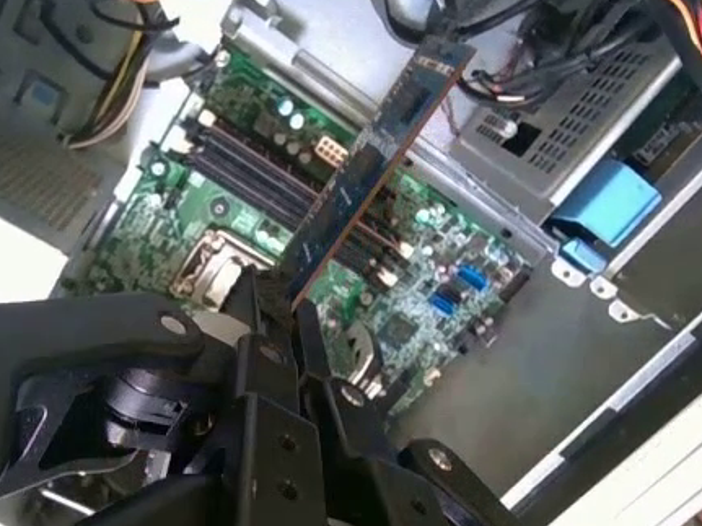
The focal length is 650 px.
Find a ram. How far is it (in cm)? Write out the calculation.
Location: (372, 166)
Edges: (286, 284), (452, 42)
Apparent size = sqrt((452 - 286)^2 + (284 - 42)^2) = 293 px
Real size ≈ 6.6 cm
Distance = focal length * real size / apparent size = 650 * 6.6 / 293 = 14.6 cm
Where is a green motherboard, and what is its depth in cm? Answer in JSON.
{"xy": [227, 197], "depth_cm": 39.6}
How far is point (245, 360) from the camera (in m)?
0.115
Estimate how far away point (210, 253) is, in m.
0.408
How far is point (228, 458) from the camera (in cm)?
8.9
